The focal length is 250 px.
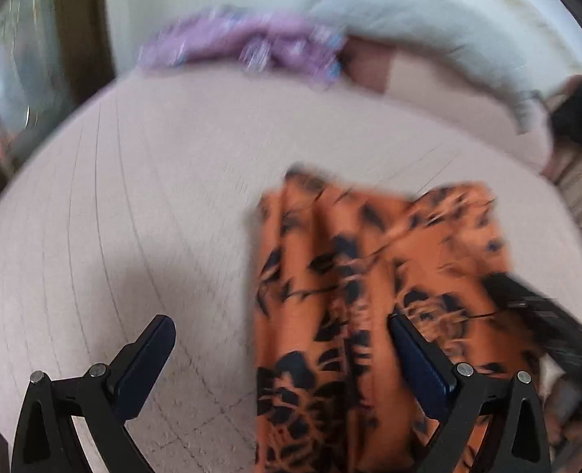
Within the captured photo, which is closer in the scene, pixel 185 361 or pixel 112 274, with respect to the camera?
pixel 185 361

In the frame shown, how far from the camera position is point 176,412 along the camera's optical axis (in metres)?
0.11

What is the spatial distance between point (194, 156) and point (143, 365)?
21.3 centimetres

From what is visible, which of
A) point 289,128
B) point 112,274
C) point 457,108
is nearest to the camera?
point 112,274

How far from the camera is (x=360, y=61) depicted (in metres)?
0.45

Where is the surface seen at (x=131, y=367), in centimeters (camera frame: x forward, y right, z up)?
(6.4, -5.4, -4.5)

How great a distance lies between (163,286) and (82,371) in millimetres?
89

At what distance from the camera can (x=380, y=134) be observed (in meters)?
0.32

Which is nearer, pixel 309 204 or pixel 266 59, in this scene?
pixel 309 204

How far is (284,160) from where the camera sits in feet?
0.81

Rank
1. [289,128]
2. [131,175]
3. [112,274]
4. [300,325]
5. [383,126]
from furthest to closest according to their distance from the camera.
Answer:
[383,126], [289,128], [131,175], [112,274], [300,325]

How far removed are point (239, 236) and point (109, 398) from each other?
0.15 meters

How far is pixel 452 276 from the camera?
0.14 meters

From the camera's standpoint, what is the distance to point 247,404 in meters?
0.12

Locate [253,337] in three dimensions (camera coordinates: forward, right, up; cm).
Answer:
(14.3, -2.2, -6.2)

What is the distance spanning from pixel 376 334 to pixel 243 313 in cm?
8.7

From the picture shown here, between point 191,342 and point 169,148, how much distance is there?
0.675 ft

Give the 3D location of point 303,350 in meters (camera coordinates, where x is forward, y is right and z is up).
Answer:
(0.103, 0.006, -0.051)

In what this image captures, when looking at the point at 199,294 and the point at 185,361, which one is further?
the point at 199,294

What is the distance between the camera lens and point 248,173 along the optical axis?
22.8 centimetres

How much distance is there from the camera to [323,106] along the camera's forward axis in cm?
34.4

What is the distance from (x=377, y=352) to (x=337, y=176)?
0.19m

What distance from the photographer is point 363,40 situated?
41.9cm
